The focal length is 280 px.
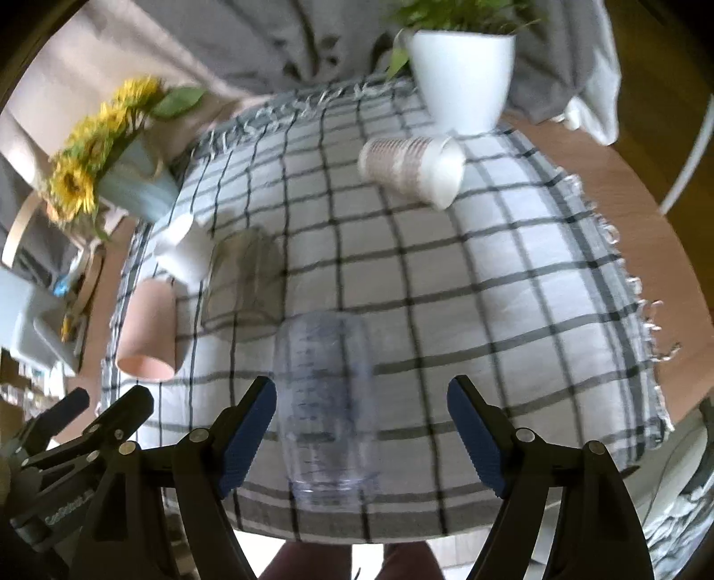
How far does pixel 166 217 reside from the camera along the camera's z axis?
39.6 cm

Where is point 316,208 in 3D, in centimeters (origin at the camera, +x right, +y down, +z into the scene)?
(-5.2, -11.3, 29.9)

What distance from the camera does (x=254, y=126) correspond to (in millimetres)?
403

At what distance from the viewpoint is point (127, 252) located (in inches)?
16.11

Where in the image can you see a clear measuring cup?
(328, 402)

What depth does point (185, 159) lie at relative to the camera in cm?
42.5

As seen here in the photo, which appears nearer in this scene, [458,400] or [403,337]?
[458,400]

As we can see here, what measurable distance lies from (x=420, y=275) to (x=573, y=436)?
0.194m

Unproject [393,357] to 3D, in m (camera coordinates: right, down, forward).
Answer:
(0.026, 0.040, 0.214)

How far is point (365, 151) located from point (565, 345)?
0.266 metres

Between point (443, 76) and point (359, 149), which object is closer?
point (443, 76)

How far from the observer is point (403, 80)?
0.358m

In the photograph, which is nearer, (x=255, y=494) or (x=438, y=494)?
(x=438, y=494)

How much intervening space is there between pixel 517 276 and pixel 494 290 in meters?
0.028

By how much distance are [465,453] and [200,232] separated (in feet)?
1.099

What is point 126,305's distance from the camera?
33.1 cm

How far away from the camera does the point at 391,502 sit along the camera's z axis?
16.8 centimetres

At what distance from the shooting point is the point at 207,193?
38.1 centimetres
